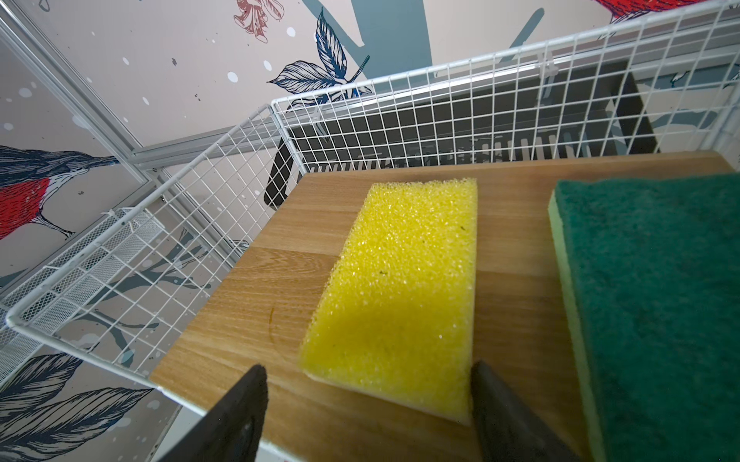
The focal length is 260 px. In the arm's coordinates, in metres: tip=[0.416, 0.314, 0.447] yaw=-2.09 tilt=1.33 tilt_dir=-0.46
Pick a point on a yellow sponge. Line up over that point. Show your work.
Yellow sponge: pixel (386, 345)
Spot straight below the gripper: (371, 382)
Error right in the image: about 0.008 m
Error up in the image: about 0.012 m
Image right, in the arm's axes = (cos(yaw), sin(yaw)) = (cos(-2.09), sin(-2.09)) = (-0.496, -0.868)
Image up, in the arm's axes = (-sin(yaw), cos(yaw)) = (0.868, -0.496)
Move = error right * image right + error up * image up = 0.008 * (-0.496, -0.868) + 0.012 * (0.868, -0.496) = (0.006, -0.013) m
Target = tip + move = (0.416, 0.314) + (0.006, -0.013) = (0.422, 0.301) m
Length of the move = sqrt(0.006^2 + (-0.013)^2) = 0.014 m
Lined up before moving (within 0.02 m)? 0.014 < 0.02, so yes
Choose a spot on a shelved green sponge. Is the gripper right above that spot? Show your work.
Shelved green sponge: pixel (648, 238)
Spot straight below the gripper: (371, 382)
Error right in the image: about 0.116 m
Error up in the image: about 0.034 m
Image right, in the arm's axes = (cos(yaw), sin(yaw)) = (cos(-2.09), sin(-2.09)) = (-0.496, -0.868)
Image up, in the arm's axes = (-sin(yaw), cos(yaw)) = (0.868, -0.496)
Move = error right * image right + error up * image up = 0.116 * (-0.496, -0.868) + 0.034 * (0.868, -0.496) = (-0.028, -0.118) m
Target = tip + move = (0.416, 0.314) + (-0.028, -0.118) = (0.388, 0.196) m
Length of the move = sqrt((-0.028)^2 + (-0.118)^2) = 0.121 m
Lined up (within 0.02 m)? 0.121 >= 0.02, so no
